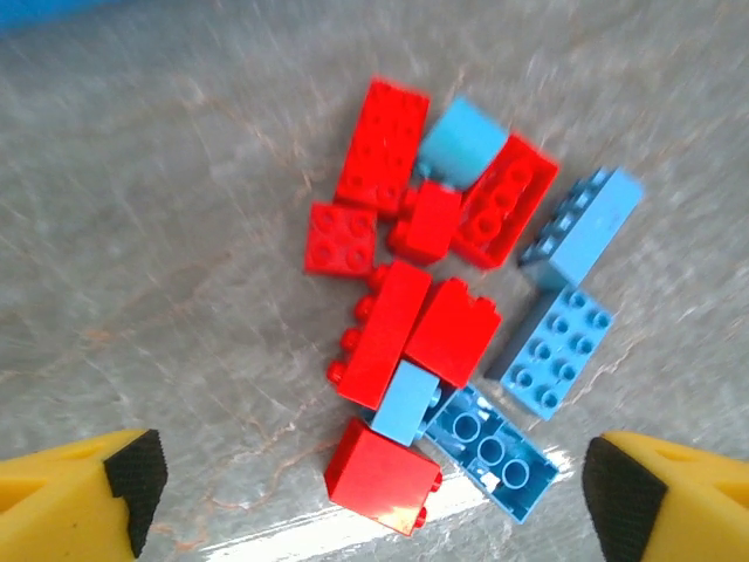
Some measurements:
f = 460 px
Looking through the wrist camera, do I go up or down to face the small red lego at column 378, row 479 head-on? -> down
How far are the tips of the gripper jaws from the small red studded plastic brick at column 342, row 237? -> 13.1 cm
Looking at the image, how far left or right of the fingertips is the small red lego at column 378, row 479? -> 0.2 cm right
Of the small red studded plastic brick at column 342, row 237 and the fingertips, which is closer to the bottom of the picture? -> the fingertips
